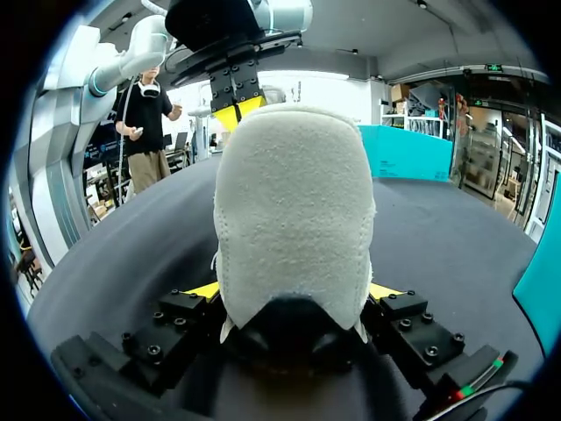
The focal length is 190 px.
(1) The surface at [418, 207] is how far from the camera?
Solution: 27.0 cm
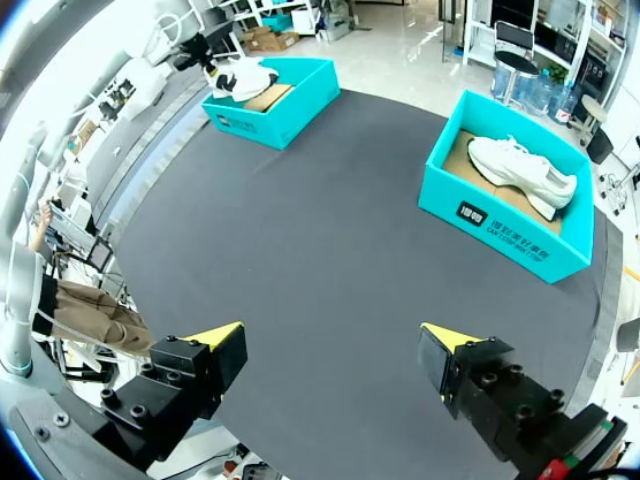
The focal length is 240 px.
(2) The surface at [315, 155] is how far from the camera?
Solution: 60.9 cm
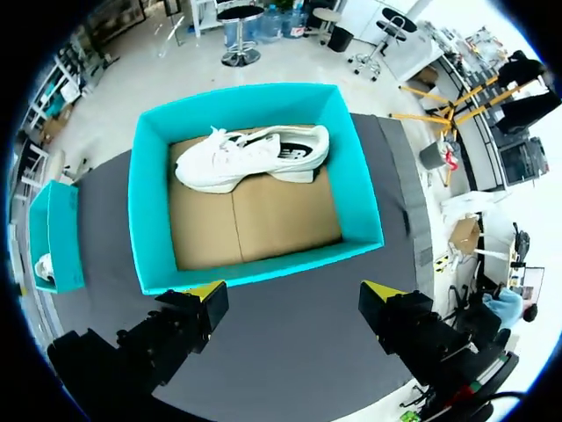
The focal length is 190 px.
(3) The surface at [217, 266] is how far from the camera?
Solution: 33.1 cm
